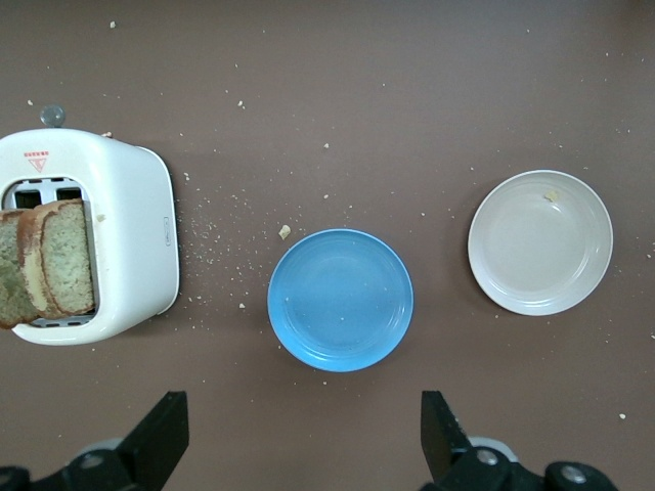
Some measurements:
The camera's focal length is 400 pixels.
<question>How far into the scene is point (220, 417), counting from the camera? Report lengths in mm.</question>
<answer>578 mm</answer>
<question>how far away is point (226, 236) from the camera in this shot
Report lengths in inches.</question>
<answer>21.8 in</answer>
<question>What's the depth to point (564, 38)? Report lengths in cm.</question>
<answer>53.0 cm</answer>
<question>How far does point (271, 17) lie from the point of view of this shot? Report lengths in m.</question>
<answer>0.529 m</answer>
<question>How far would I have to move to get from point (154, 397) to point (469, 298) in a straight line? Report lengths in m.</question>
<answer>0.478 m</answer>
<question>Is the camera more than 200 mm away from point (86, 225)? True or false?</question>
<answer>true</answer>
